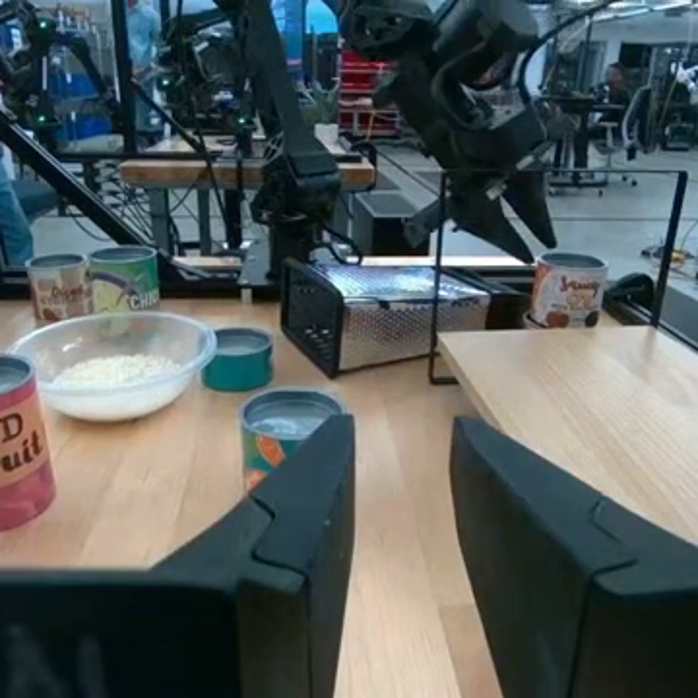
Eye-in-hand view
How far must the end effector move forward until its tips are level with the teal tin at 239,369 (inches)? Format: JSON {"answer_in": 15.1}
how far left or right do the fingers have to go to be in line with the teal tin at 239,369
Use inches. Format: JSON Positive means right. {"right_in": -3.8}
